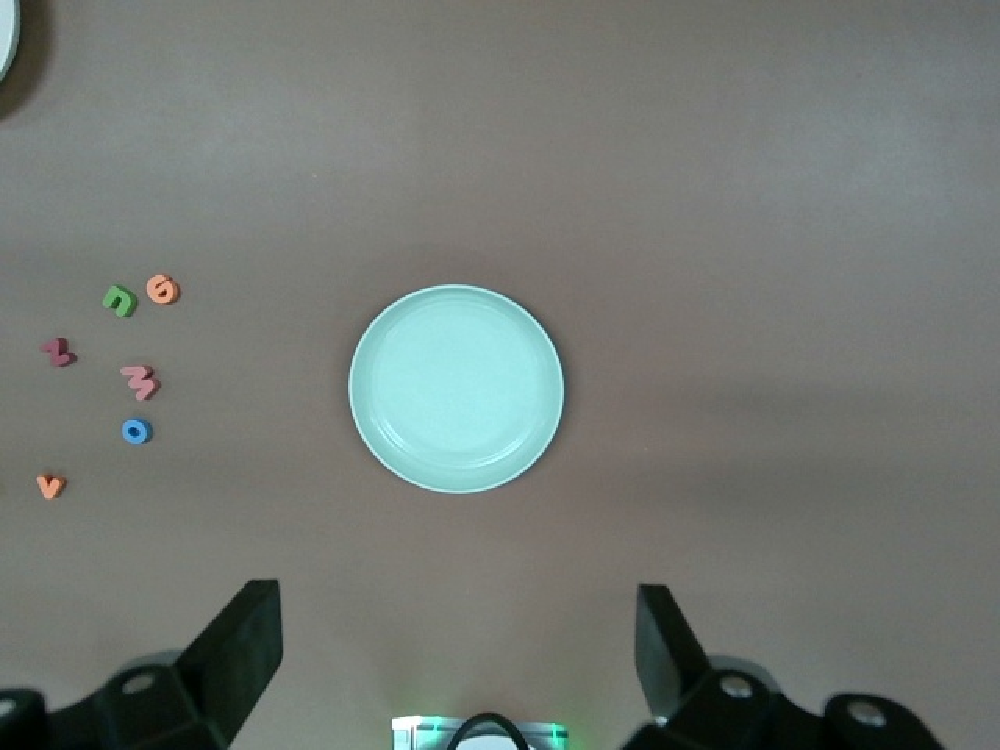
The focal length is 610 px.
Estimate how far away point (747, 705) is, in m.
0.10
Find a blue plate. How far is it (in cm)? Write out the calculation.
Pixel: (457, 371)
Edge pixels: (350, 399), (561, 378)
Span in pixels = √((561 − 350)² + (399 − 378)²) = 212 px
Actual span ≈ 19.8 cm
Depth = focal length × actual span ÷ span in pixels = 610 × 19.8 ÷ 212 = 57.0 cm
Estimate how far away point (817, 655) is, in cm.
64.2
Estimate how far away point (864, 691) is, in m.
0.65
